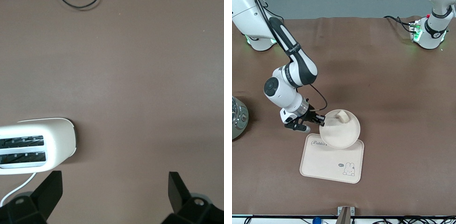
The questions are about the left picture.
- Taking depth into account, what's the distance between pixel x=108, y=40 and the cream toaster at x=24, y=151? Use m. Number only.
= 0.416
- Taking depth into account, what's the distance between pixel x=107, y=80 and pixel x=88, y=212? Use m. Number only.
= 0.461
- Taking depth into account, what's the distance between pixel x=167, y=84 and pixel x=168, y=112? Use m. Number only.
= 0.092
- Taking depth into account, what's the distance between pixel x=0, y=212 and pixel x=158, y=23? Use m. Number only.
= 0.613
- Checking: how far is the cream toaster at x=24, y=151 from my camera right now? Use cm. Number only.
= 51.2
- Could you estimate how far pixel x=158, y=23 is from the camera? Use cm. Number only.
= 57.1
